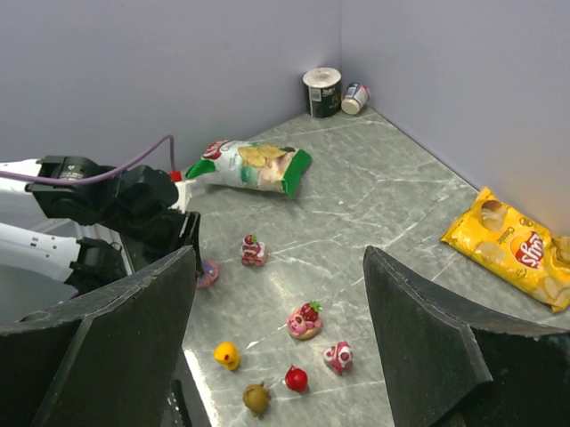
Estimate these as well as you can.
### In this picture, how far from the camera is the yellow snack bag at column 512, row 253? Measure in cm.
65.5 cm

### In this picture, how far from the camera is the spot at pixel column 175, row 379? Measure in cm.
61.0 cm

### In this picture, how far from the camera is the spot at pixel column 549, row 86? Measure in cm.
55.7 cm

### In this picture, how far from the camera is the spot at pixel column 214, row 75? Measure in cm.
83.1 cm

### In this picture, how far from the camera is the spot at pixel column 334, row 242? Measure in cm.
74.3 cm

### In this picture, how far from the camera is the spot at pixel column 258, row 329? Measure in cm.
64.6 cm

